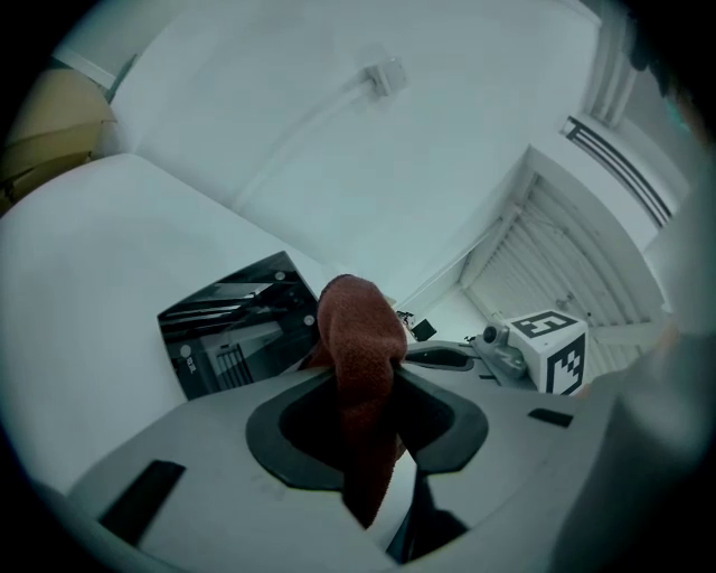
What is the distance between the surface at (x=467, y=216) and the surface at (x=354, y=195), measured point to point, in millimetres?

Somewhere around 1050 millimetres.

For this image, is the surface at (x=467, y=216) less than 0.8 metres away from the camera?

No.

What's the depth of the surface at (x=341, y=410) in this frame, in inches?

I'd say 3.4 inches.

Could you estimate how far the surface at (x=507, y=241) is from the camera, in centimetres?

Depth: 214.8 centimetres.

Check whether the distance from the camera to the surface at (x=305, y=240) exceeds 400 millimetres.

Yes.

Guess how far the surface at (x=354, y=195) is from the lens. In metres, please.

The camera is 0.509 metres from the surface at (x=354, y=195).

